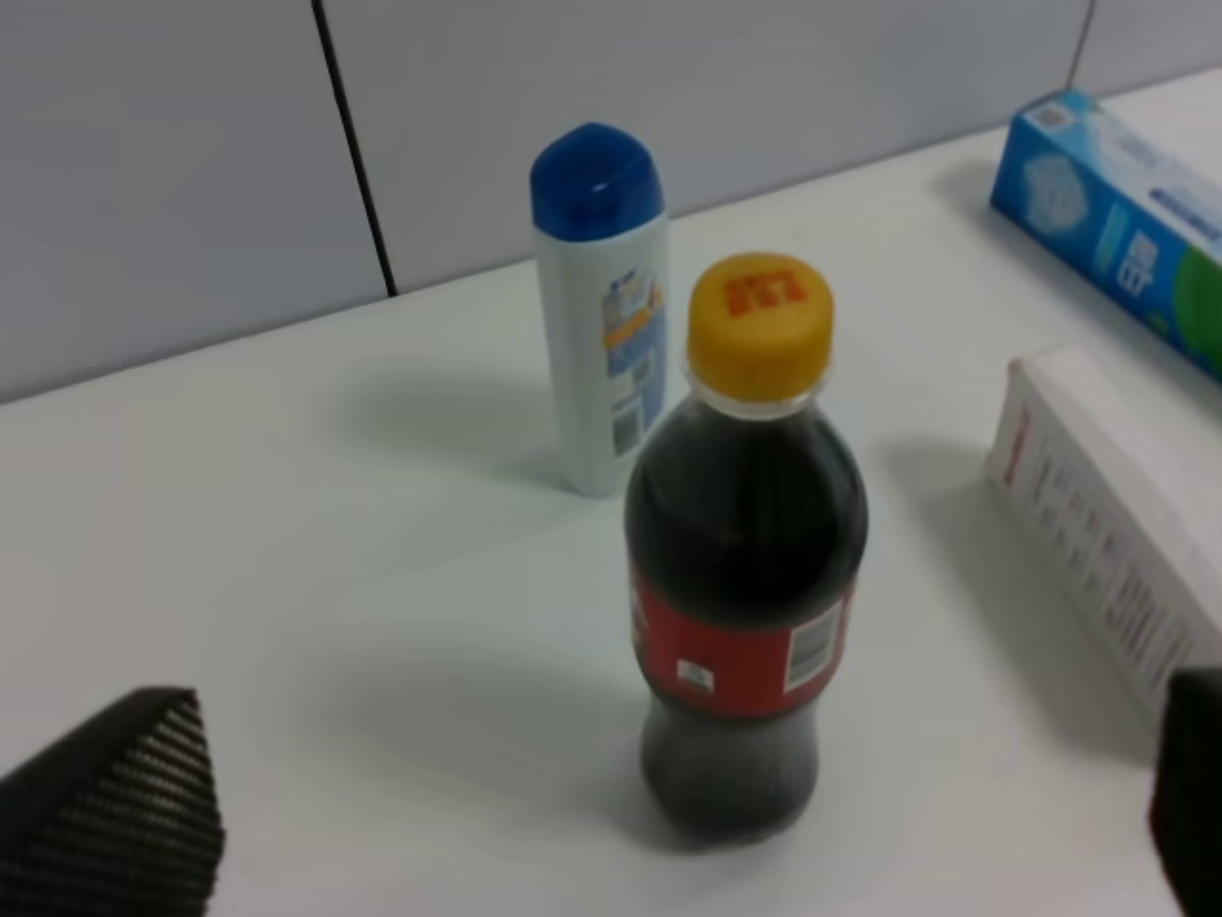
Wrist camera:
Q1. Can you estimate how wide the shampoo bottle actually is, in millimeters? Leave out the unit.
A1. 44

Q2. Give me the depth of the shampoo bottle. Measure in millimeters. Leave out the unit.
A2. 393

